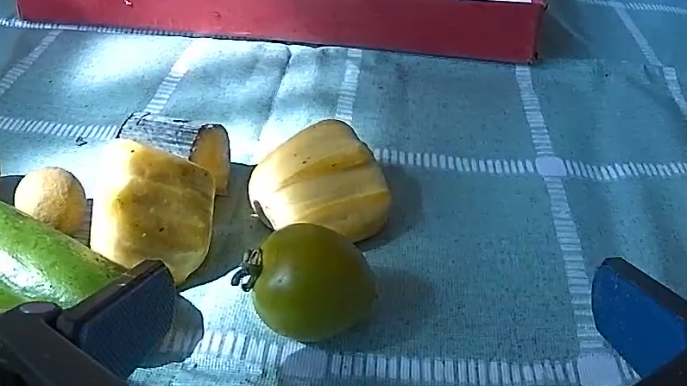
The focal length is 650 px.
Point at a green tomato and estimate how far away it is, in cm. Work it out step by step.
Position in the image: (311, 282)
Opposite edges: (273, 233), (344, 331)
Size in the image = sqrt((344 - 273)^2 + (331 - 233)^2) = 121 px
Physical size: about 3.5 cm
Distance from the camera = focal length * physical size / size in the image = 650 * 3.5 / 121 = 18.8 cm
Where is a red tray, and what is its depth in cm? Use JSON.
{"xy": [369, 2], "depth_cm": 33.4}
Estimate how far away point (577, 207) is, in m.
0.248
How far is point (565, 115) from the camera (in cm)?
30.8
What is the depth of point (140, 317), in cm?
10.9
